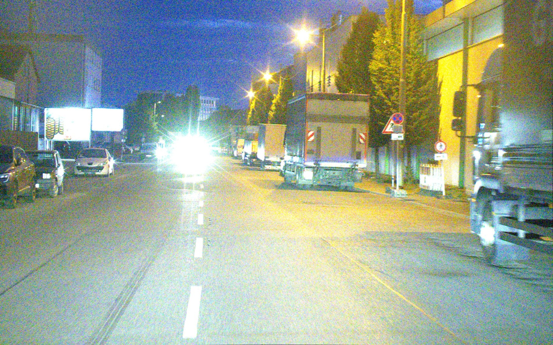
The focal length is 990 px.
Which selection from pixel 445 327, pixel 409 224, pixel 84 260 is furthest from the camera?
pixel 409 224

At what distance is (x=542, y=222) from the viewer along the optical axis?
1274cm

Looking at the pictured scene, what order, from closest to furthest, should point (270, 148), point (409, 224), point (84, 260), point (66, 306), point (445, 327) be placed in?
point (445, 327) → point (66, 306) → point (84, 260) → point (409, 224) → point (270, 148)

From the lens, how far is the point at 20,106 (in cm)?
7184

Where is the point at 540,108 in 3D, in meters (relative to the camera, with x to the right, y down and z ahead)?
(3.12, -0.71, 11.60)

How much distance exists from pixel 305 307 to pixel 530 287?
3.13 m

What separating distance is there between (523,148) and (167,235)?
7.19m

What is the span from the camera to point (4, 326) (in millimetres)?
8543

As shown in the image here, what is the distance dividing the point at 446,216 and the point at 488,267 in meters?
10.5

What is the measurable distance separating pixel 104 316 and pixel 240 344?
1741mm

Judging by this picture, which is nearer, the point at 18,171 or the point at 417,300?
the point at 417,300

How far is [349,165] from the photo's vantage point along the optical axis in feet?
129

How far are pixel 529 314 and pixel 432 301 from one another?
1.16m

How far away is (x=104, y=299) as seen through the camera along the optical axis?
33.0ft

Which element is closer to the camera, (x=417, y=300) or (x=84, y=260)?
(x=417, y=300)

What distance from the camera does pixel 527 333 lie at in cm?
844

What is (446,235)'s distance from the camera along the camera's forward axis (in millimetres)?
17998

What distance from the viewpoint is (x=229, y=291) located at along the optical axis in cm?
1075

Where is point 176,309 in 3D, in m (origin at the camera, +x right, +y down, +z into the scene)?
(-0.94, 1.34, 9.45)

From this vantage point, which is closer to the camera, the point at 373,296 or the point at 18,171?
the point at 373,296

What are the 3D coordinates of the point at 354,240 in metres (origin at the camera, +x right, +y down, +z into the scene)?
(1.34, 1.20, 16.54)

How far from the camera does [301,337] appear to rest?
8.17 metres

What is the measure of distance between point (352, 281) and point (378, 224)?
28.7 feet
